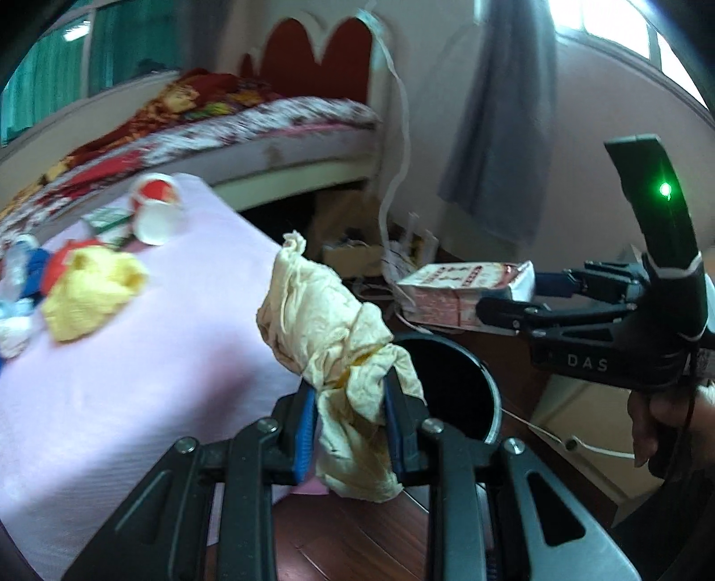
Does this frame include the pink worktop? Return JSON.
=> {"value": true}
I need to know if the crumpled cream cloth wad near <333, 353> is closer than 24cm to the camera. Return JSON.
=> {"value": true}
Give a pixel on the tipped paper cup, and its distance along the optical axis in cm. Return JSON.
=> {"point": [157, 214], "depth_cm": 22.8}
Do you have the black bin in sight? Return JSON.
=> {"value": true}
